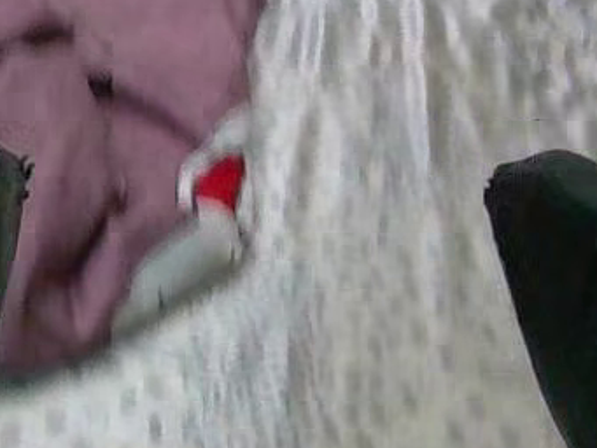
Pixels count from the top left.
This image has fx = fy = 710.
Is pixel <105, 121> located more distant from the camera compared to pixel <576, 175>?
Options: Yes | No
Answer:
Yes
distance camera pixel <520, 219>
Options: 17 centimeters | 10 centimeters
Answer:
10 centimeters
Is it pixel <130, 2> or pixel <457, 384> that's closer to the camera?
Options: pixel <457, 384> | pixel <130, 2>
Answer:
pixel <457, 384>
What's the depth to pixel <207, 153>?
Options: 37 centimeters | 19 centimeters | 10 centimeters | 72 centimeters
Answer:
37 centimeters
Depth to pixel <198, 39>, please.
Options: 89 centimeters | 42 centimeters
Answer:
42 centimeters
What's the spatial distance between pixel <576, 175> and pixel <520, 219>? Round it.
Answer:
1 centimeter
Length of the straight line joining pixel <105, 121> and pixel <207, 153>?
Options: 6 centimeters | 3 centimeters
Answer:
6 centimeters
